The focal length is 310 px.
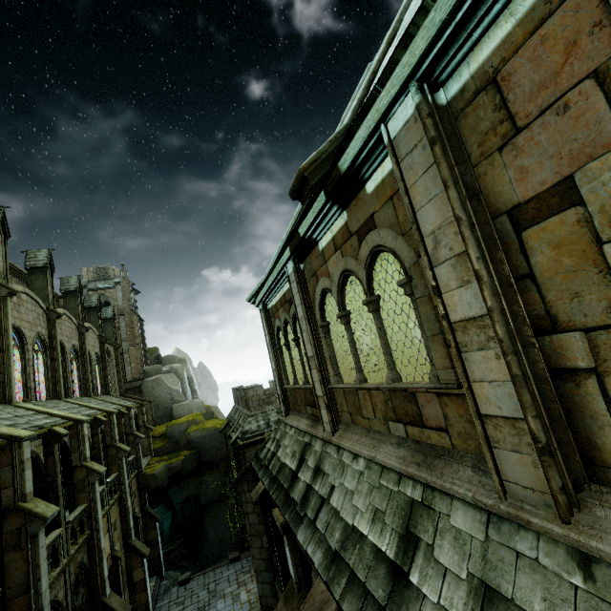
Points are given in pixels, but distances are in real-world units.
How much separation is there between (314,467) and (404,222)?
520cm

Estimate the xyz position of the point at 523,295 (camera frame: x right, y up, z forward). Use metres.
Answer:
(1.73, 0.08, 2.43)

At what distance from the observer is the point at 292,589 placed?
20.5 feet

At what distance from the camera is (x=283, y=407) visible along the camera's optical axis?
995 cm

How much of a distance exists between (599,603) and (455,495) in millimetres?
1258

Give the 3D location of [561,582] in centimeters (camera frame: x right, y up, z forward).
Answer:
(176, -190, 210)

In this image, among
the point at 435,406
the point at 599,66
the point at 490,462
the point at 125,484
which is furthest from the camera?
the point at 125,484

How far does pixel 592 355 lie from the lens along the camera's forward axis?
81.4 inches

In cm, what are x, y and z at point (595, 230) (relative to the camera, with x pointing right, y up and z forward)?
(185, 48, 195)

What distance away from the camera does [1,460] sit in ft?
34.3

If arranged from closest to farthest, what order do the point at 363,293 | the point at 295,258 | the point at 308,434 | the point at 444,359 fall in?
1. the point at 444,359
2. the point at 295,258
3. the point at 308,434
4. the point at 363,293

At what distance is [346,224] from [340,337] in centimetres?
240

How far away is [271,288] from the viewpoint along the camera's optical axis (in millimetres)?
8922

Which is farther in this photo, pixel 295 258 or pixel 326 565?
pixel 295 258

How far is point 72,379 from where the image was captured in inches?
966

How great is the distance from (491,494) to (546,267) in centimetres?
209

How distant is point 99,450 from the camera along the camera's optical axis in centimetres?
1878

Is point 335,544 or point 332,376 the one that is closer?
point 335,544

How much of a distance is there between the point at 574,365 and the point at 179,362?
54.7m

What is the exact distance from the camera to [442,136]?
2783 millimetres

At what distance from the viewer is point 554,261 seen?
219cm

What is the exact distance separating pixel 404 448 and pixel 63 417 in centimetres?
1871

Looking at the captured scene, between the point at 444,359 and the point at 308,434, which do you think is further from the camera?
the point at 308,434
